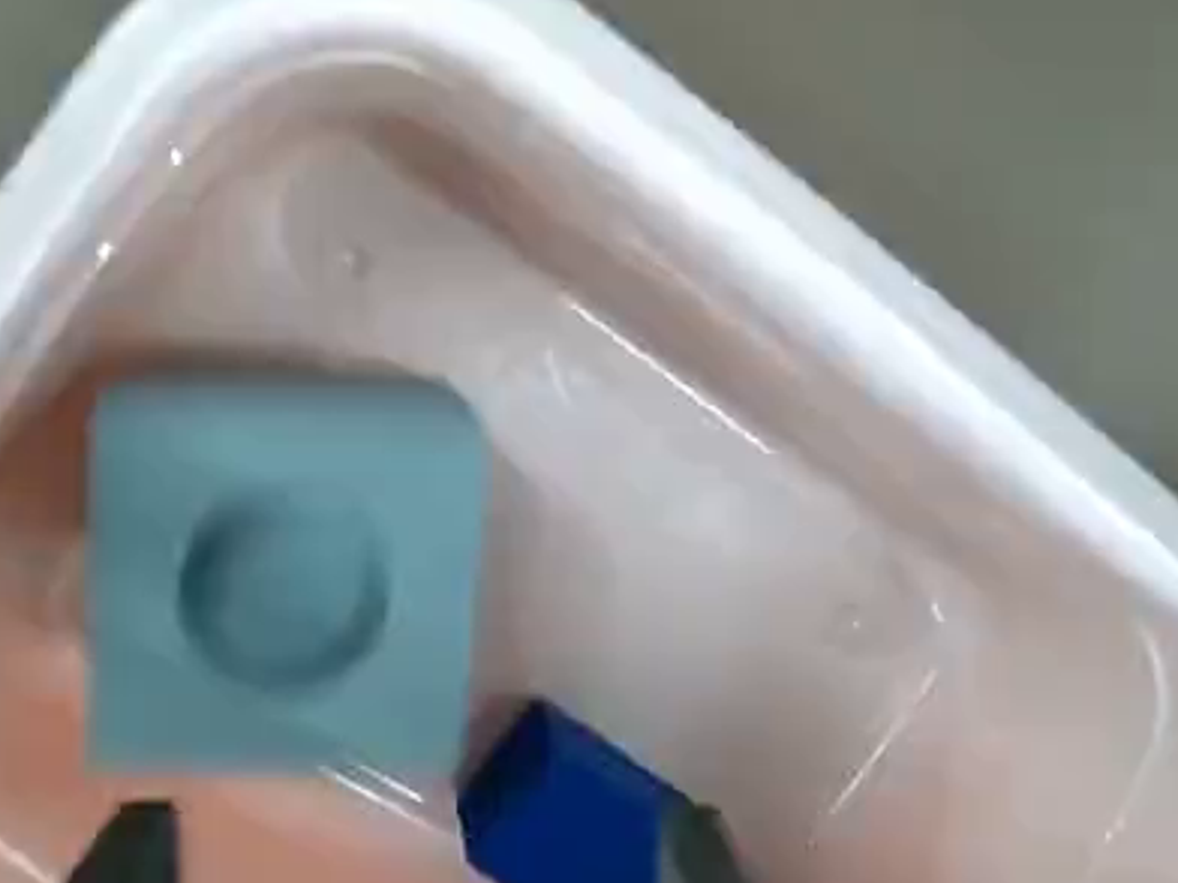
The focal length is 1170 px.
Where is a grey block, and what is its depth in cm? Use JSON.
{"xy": [286, 578], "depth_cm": 31.2}
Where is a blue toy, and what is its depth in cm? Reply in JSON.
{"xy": [572, 830], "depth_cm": 36.0}
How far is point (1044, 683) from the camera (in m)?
0.379
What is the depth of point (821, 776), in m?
0.406
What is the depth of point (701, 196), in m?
0.223
